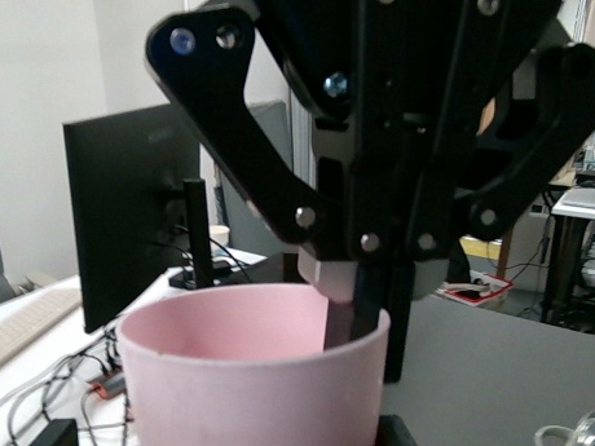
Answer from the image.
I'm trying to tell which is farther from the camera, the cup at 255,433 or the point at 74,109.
the point at 74,109

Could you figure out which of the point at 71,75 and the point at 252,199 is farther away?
the point at 71,75

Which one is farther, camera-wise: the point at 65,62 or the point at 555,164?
the point at 65,62

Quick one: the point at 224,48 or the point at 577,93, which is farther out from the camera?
the point at 577,93

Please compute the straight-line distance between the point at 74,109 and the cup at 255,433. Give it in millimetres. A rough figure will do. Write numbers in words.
two thousand six hundred thirty-four millimetres

